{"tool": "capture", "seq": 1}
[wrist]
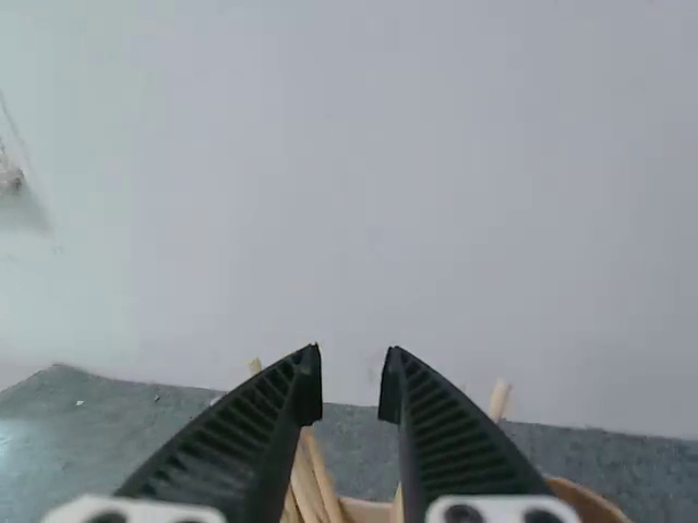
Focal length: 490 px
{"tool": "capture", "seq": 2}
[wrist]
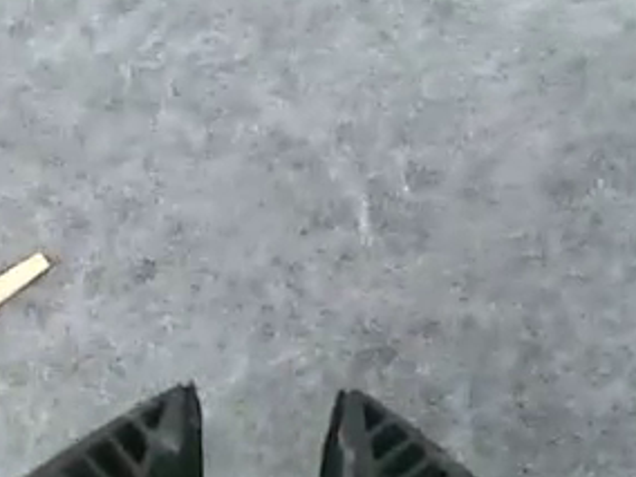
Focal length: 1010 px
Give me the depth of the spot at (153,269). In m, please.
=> approx. 0.207 m
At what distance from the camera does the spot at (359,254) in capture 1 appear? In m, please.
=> approx. 0.428 m
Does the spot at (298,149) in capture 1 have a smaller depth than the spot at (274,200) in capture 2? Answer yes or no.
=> no
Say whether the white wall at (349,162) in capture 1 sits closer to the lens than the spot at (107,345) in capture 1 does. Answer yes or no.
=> yes
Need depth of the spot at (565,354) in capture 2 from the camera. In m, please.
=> approx. 0.197 m
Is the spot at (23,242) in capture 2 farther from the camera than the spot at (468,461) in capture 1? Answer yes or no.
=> yes
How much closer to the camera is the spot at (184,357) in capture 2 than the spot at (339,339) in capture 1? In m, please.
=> 0.285 m
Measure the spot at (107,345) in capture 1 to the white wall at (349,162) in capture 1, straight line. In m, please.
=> approx. 0.434 m
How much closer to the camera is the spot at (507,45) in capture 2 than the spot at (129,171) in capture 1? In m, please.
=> 0.244 m
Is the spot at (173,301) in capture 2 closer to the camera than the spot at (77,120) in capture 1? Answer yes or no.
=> yes
